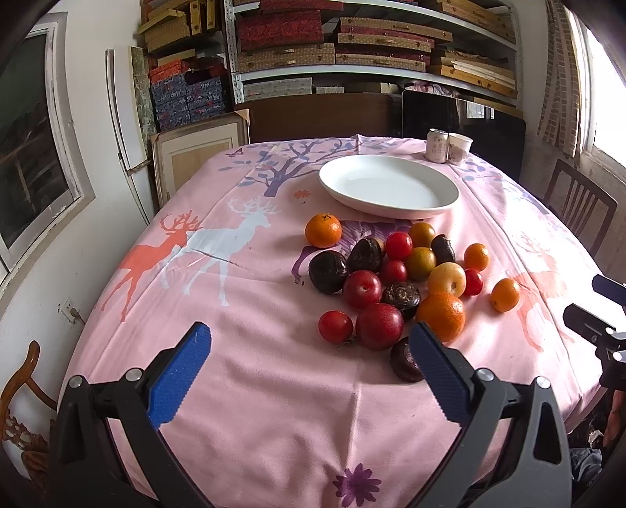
<question>what's the real distance the surface at (402, 179) to the tablecloth @ (254, 410)
(a) 18.3 in
(b) 12.9 in</question>
<answer>a</answer>
<question>How far away does the tablecloth @ (254, 410) sit from the point where this was shot?
(a) 3.5 in
(b) 6.0 in</question>
<answer>b</answer>
<question>How much more depth does the surface at (402, 179) have than the surface at (193, 340)?
(a) 23.2 in
(b) 14.1 in
(c) 62.9 in
(d) 38.2 in</question>
<answer>b</answer>
<question>How far is the white plate @ (387, 186) from me, looking through this camera?
(a) 4.0 in
(b) 8.2 in
(c) 16.9 in</question>
<answer>c</answer>
<question>How far back from the lens is the surface at (247, 120)?
(a) 45.1 in
(b) 72.8 in</question>
<answer>a</answer>
<question>How far does the surface at (307, 272) lie from the point of view of this shot?
(a) 5.1 in
(b) 23.0 in
(c) 10.9 in
(d) 48.9 in</question>
<answer>c</answer>
<question>The surface at (344, 233) vs the surface at (404, 390), which is nearer the lens?
(a) the surface at (344, 233)
(b) the surface at (404, 390)</question>
<answer>b</answer>
